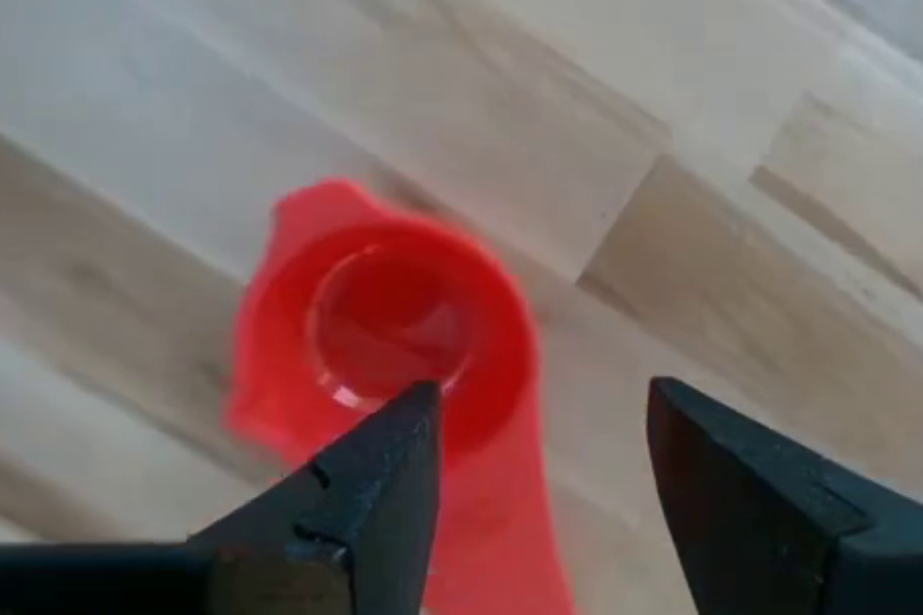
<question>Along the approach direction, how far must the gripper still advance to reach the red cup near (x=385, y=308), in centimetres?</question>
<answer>4.4 centimetres more.</answer>
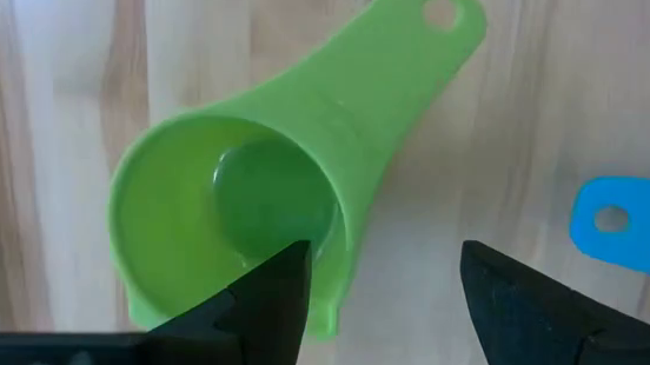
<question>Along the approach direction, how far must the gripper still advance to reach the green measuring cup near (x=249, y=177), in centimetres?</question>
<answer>5.5 centimetres more.</answer>
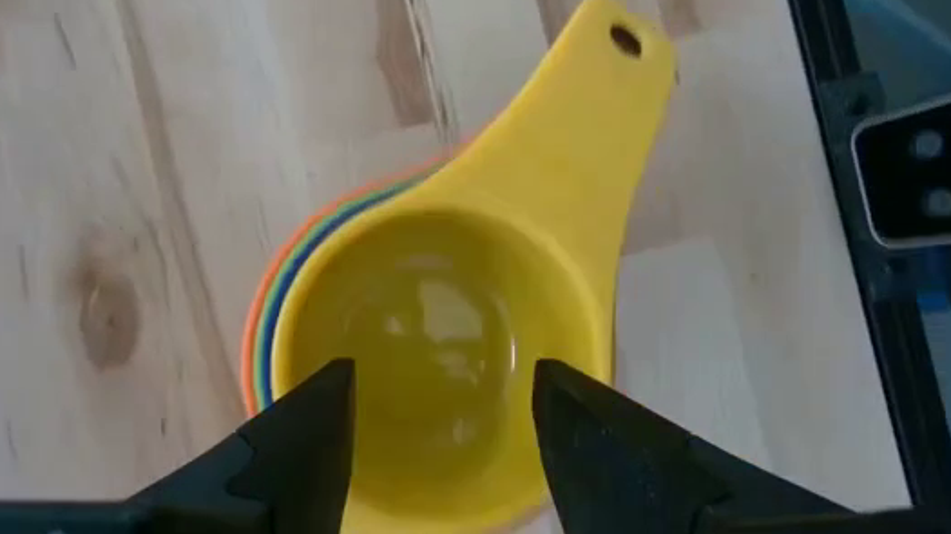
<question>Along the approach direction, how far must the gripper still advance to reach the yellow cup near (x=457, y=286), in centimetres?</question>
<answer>3.3 centimetres more.</answer>
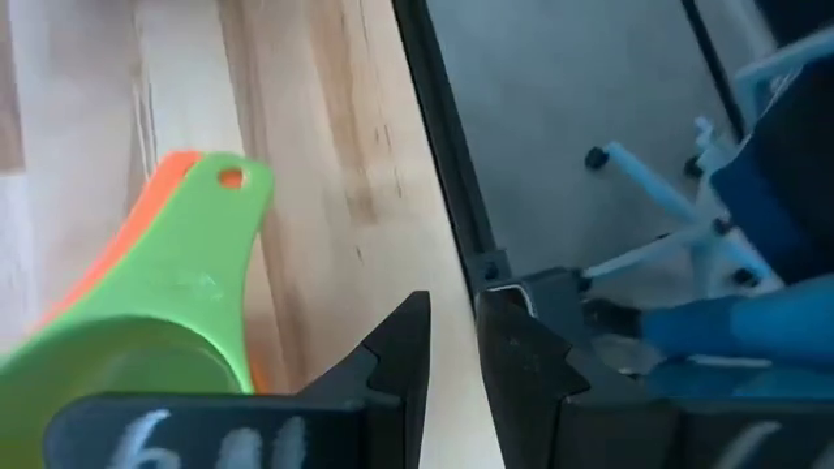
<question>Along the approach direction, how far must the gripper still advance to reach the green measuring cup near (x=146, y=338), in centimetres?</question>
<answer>2.4 centimetres more.</answer>
